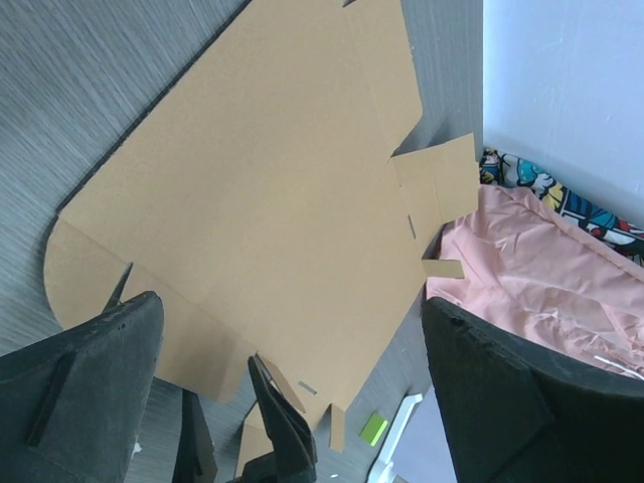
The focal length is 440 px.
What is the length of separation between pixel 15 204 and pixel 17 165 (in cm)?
2.0

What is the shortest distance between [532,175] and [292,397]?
1.770 feet

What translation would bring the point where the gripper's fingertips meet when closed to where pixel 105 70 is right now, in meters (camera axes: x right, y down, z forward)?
(-0.102, -0.107, 0.070)

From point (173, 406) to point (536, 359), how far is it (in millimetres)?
337

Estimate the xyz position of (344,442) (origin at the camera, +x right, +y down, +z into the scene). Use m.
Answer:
(0.037, 0.330, 0.712)

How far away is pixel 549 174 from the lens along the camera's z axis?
72.2 cm

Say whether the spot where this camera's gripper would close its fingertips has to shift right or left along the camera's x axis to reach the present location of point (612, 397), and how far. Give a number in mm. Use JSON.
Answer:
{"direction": "right", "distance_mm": 50}

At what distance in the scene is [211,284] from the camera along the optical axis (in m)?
0.338

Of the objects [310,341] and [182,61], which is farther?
[310,341]

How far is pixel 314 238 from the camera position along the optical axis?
42.9 cm

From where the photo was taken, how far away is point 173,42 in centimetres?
24.3

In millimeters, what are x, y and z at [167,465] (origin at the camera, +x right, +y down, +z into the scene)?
(-138, 200, 377)

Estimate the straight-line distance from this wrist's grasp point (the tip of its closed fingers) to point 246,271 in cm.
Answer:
22.2

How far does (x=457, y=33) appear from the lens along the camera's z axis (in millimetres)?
508

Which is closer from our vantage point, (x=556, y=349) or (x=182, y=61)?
(x=182, y=61)

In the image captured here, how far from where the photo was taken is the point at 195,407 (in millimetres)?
342

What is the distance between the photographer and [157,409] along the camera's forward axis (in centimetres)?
34.1

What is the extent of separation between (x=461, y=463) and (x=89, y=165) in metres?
0.224

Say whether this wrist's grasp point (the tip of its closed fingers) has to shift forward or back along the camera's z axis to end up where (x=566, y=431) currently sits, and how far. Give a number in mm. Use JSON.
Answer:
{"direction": "back", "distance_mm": 79}

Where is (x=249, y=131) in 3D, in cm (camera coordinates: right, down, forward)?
(-5.3, -7.9, 31.1)

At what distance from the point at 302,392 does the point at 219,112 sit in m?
0.368

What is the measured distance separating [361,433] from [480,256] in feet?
1.224

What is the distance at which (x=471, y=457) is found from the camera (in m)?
0.107

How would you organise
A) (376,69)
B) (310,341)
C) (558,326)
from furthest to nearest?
(558,326) → (310,341) → (376,69)

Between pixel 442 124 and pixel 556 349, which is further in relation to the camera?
pixel 556 349

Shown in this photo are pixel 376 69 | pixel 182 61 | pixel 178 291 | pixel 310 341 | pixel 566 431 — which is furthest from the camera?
pixel 310 341

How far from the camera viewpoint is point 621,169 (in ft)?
2.107
